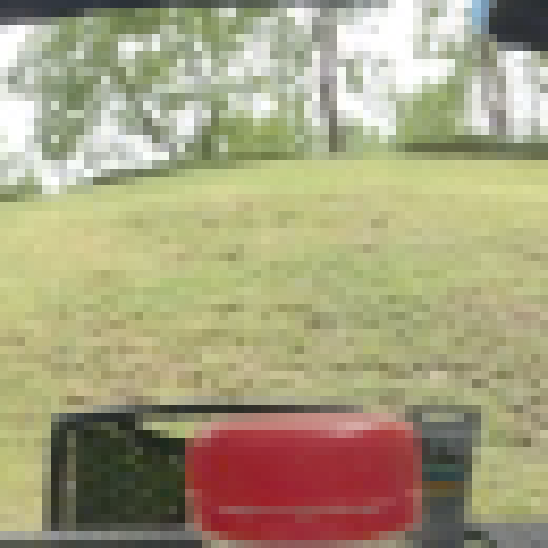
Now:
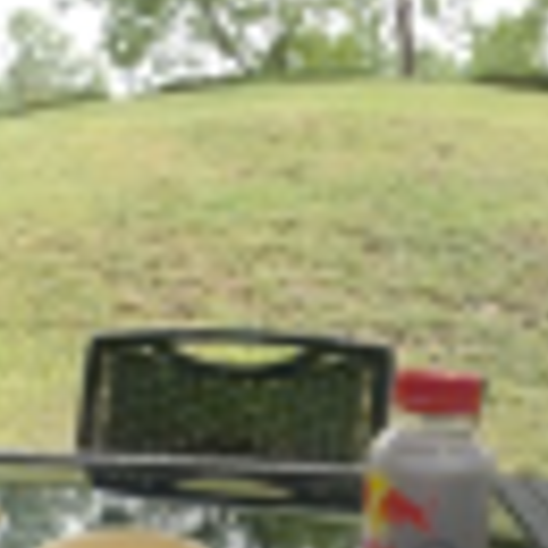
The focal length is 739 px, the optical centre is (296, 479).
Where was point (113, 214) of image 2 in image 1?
[56, 307]
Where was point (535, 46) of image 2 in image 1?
[459, 112]
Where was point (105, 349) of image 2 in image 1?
[69, 428]
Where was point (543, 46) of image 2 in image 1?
[467, 111]
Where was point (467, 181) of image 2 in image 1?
[404, 250]
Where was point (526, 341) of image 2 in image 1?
[476, 402]
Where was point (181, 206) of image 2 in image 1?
[123, 296]
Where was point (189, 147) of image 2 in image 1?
[127, 236]
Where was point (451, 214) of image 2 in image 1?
[390, 285]
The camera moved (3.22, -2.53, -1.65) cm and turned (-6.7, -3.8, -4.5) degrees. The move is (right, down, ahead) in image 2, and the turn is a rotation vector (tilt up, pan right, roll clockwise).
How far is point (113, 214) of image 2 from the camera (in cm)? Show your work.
In image 1: (56, 307)
Lens distortion: too large to triangulate
Depth ≈ 395.3 cm
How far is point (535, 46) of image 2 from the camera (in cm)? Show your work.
In image 1: (459, 112)
Lens distortion: too large to triangulate
Depth ≈ 395.7 cm
